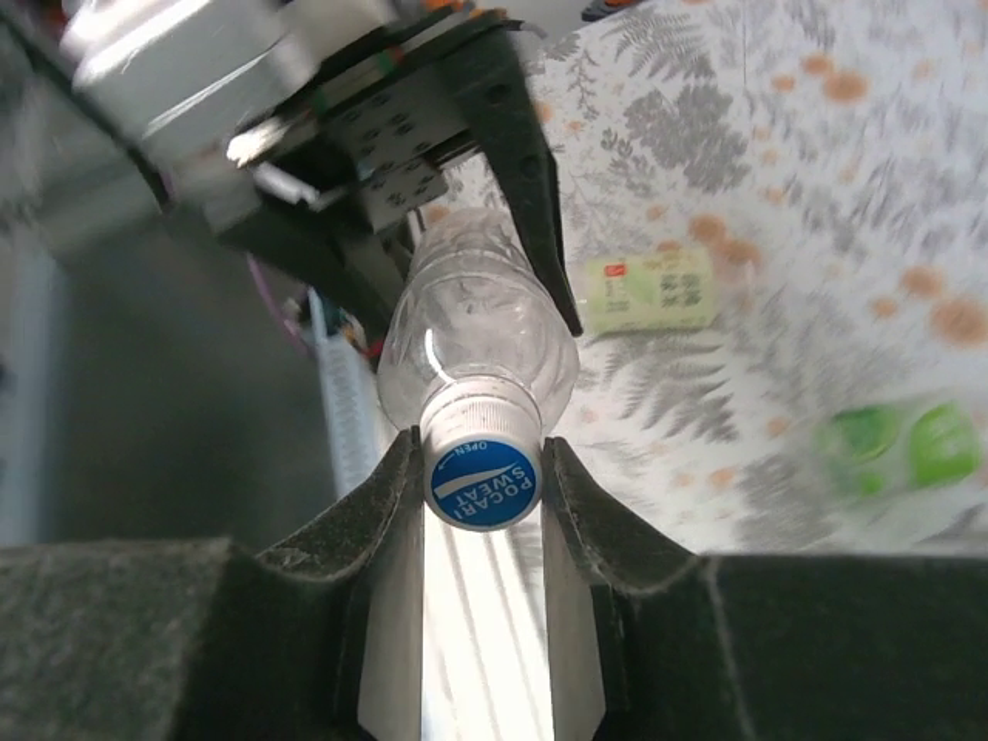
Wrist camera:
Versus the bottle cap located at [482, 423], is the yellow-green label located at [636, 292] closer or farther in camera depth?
farther
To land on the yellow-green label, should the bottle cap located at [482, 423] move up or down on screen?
up
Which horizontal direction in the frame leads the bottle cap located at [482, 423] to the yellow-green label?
right
